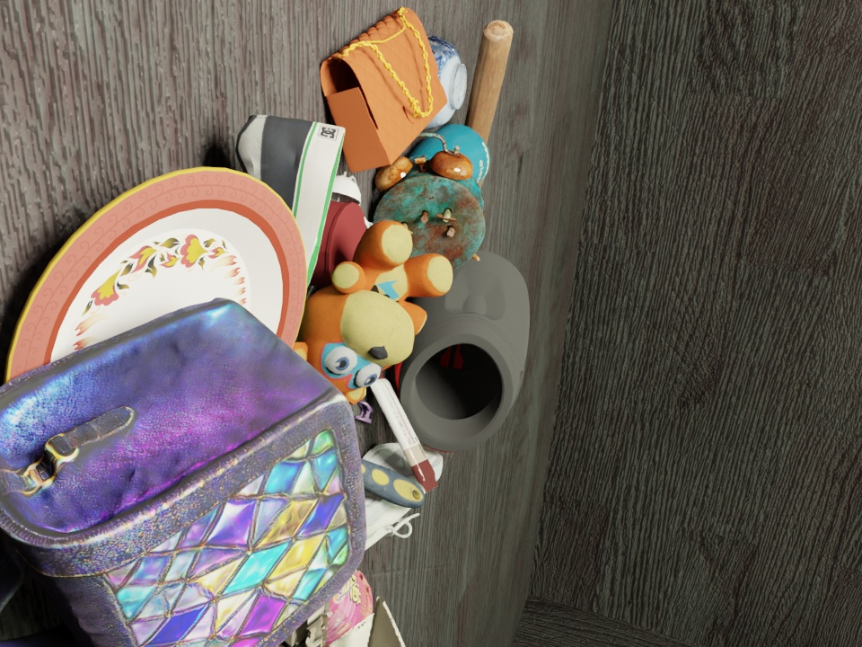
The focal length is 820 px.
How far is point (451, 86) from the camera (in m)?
0.97
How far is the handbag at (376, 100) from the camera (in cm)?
80.2
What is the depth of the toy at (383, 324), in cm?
71.9
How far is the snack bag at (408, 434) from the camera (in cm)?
100.4
